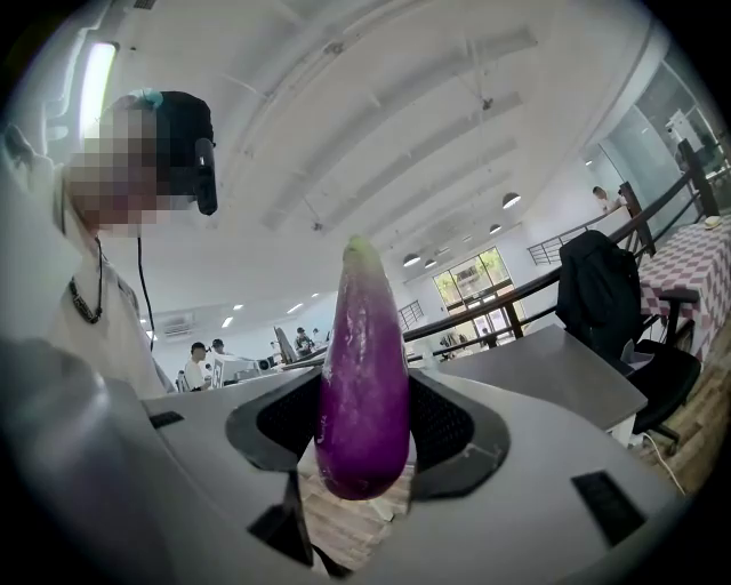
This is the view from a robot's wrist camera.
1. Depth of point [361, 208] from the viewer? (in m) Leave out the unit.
3.96
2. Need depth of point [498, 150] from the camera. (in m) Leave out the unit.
2.97
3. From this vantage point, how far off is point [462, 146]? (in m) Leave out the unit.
2.82
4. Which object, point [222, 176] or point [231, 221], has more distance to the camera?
point [231, 221]
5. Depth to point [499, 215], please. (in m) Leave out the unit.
5.53
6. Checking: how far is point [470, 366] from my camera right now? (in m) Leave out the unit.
0.86
